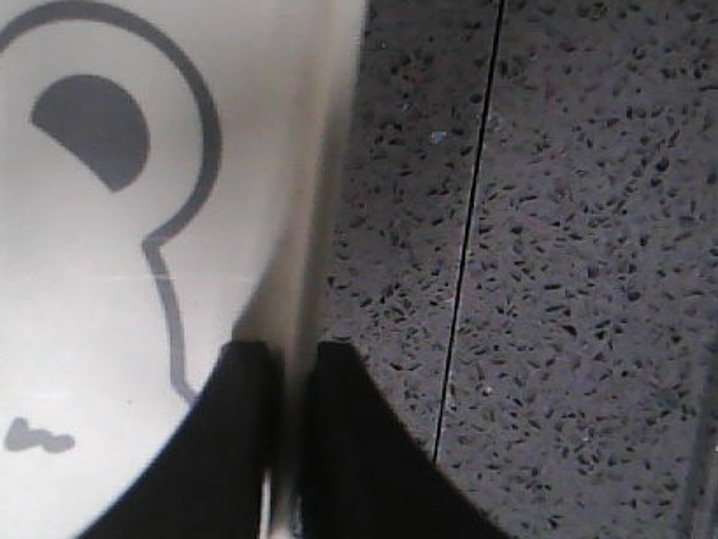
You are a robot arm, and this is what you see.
Which is nearer to the camera, would you say: the surface at <211, 93> or the surface at <381, 304>?
Answer: surface at <211, 93>
Pick the farther one: the surface at <315, 141> or the surface at <578, 113>.
Answer: surface at <578, 113>
Any idea how far the surface at <315, 141> is from the surface at <404, 194> in meters? Leave out the unit.
Answer: 0.086
How far into the scene is the surface at <404, 194>, counting from the camera in meters? Leave out the unit.
Answer: 0.205
what depth is the surface at <590, 288> at
Report lengths in meters. Leave out the unit.
Answer: 0.205
Along the viewing direction, how far away is the surface at <97, 83> in meters? Leave out the unit.
Answer: 0.118
Tell me the distance between the surface at <381, 304> and the surface at <97, 83>. Report lengths in meters. Leave out the unit.
Answer: 0.108
